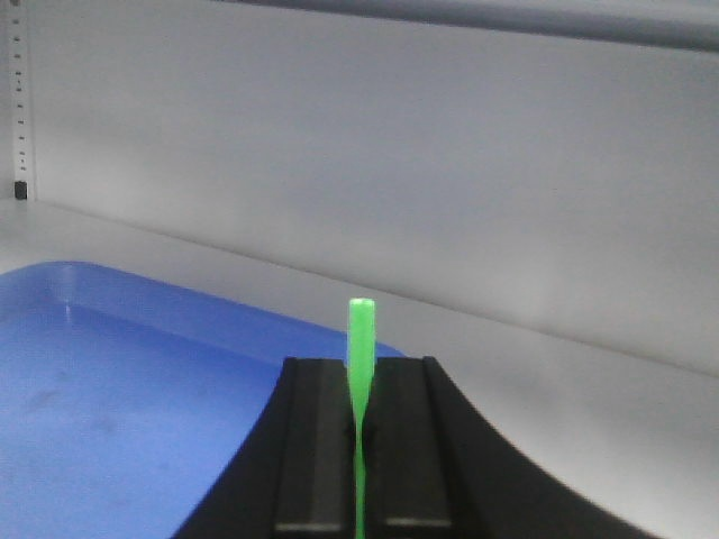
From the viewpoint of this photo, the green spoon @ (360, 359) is 0.11 m away.
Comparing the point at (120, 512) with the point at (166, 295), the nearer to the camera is the point at (120, 512).
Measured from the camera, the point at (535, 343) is 0.53 m away.
